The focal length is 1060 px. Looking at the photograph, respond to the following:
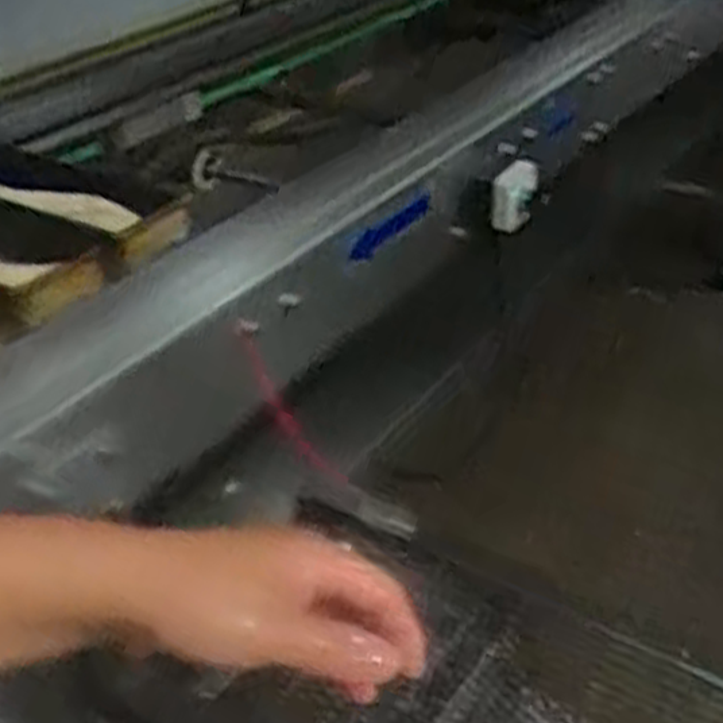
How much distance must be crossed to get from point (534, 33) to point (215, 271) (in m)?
1.096

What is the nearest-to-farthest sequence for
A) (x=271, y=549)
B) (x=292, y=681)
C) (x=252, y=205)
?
(x=271, y=549) < (x=292, y=681) < (x=252, y=205)

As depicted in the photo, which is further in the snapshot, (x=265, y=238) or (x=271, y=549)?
(x=265, y=238)

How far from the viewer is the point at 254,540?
0.457 m

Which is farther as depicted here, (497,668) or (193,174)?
(193,174)

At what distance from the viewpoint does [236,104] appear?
5.623 feet

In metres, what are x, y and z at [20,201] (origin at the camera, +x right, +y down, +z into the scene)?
(-0.320, -0.150, 0.987)

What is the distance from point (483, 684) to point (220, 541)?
267 millimetres

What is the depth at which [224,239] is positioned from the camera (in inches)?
54.36

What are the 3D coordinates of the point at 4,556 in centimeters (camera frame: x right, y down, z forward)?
(-15.1, 8.2, 44.7)

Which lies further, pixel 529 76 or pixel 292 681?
pixel 529 76

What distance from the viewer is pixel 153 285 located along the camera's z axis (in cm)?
137.9

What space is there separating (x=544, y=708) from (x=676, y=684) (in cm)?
7.9

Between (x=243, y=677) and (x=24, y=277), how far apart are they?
0.429m

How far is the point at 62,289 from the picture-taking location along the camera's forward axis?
33.08 inches

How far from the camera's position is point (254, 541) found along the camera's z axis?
457mm

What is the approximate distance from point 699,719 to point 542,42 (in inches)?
66.64

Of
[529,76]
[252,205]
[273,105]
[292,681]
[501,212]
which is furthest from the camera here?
[529,76]

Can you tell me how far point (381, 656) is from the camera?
0.449 meters

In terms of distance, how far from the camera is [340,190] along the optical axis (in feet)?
4.787

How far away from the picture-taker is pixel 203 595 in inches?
17.34

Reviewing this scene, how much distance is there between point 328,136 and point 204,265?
35.9cm

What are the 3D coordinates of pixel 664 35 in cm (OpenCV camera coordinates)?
(64.7, -69.7, 225.7)
